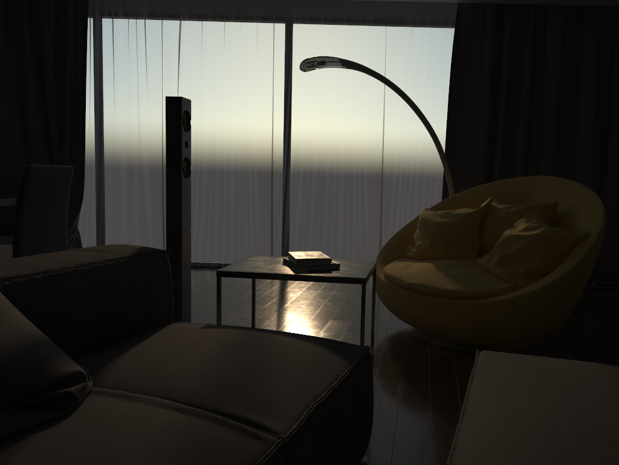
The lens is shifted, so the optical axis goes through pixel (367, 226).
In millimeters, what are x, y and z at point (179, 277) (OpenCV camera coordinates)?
(-832, 219, 2343)

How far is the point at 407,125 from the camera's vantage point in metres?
5.28

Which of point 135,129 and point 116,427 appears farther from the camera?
point 135,129

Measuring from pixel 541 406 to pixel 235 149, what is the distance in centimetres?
457

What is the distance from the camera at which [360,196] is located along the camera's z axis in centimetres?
529

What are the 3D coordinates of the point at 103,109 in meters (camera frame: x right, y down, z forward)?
(-2.62, -1.16, 5.26)

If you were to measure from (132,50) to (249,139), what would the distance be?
1432 mm

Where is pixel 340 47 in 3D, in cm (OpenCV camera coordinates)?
(-27, -173, 514)

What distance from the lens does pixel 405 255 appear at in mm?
3697

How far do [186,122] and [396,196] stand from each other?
3.09 meters

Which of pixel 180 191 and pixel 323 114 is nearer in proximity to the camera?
pixel 180 191

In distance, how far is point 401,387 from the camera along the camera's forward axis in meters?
2.44

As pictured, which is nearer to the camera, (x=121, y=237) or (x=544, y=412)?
(x=544, y=412)

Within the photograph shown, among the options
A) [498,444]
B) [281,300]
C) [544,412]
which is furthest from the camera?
[281,300]

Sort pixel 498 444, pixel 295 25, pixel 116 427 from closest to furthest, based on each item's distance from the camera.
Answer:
pixel 116 427
pixel 498 444
pixel 295 25

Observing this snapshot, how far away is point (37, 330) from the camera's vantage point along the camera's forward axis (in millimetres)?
1221

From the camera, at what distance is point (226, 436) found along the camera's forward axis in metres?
1.09

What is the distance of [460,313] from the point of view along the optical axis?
9.07 ft

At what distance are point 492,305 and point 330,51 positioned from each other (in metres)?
3.45

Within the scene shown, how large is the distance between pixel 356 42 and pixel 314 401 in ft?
14.6

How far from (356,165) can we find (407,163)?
19.9 inches

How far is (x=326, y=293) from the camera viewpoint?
4371mm

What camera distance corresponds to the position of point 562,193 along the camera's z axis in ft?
10.9
